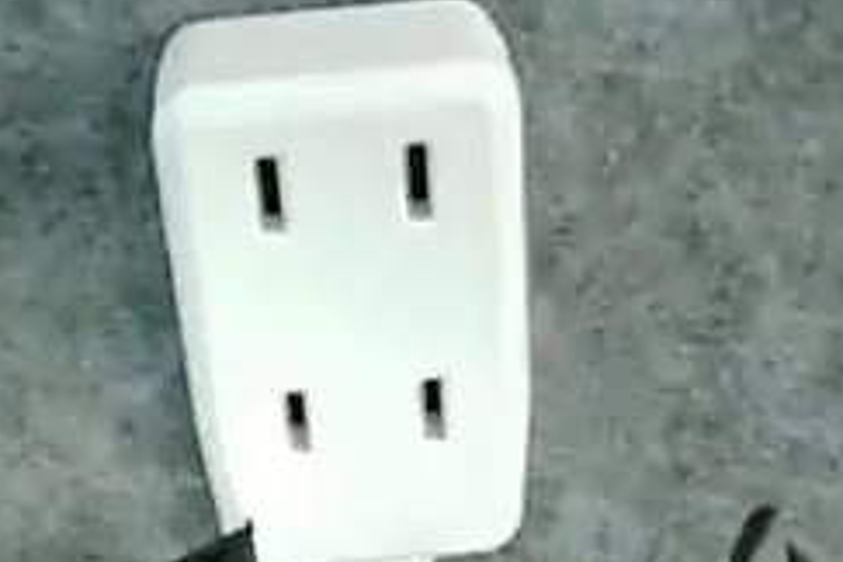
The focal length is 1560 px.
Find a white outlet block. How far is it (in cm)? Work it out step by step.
Location: (334, 289)
Edge pixels: (180, 319), (525, 285)
Span in the image = √((525 - 180)² + (319 - 285)²) = 347 px
Real span ≈ 3.0 cm
Distance from the camera = focal length · real span / span in the image = 1560 · 3.0 / 347 = 13.5 cm
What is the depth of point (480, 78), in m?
0.125
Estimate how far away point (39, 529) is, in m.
0.165
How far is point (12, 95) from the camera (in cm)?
14.2
